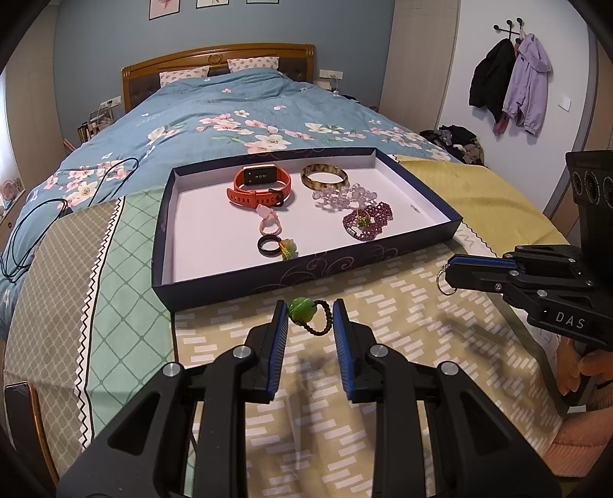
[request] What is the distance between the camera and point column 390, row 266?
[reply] About 0.21 m from the camera.
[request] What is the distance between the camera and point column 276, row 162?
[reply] About 0.30 m from the camera.
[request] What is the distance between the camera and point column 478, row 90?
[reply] About 1.05 m from the camera.
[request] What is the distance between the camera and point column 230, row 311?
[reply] About 0.16 m from the camera.
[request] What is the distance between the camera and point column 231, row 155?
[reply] About 0.46 m from the camera.
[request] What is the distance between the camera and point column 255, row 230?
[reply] About 0.22 m from the camera.
